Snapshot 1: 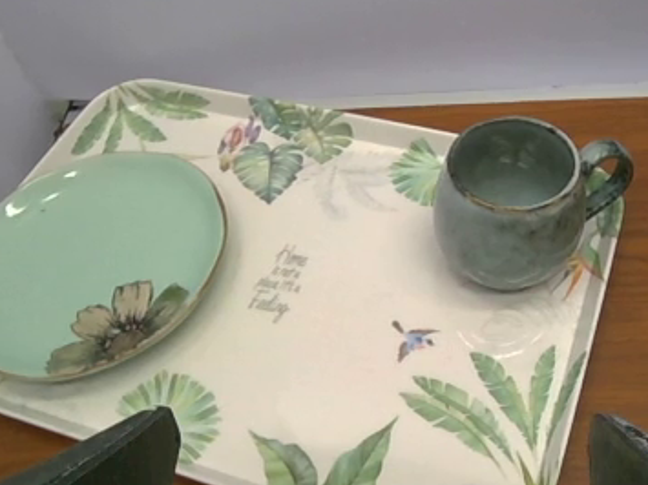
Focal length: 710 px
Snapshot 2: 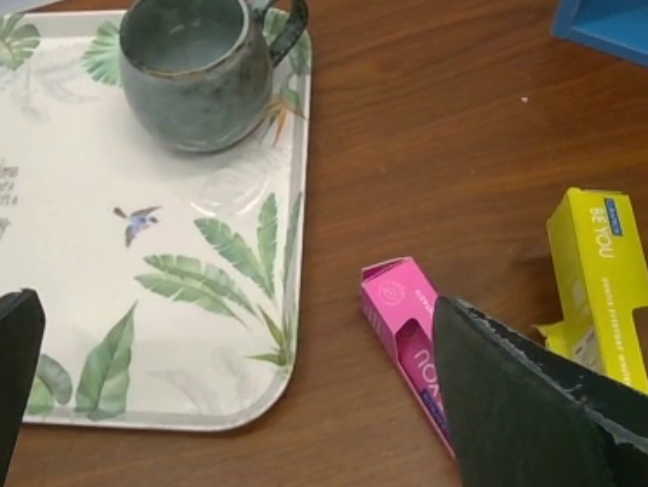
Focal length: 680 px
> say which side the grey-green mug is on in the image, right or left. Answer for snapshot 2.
left
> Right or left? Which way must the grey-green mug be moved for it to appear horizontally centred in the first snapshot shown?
left
